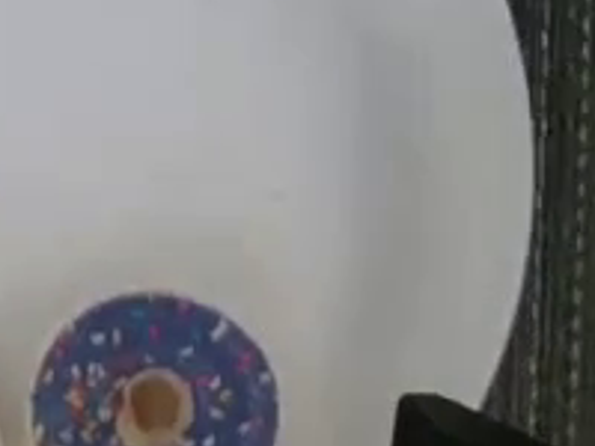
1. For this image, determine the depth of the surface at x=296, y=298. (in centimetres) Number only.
19.4
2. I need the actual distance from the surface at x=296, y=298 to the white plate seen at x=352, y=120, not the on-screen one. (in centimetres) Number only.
3.6
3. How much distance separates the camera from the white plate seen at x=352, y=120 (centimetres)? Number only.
19.6
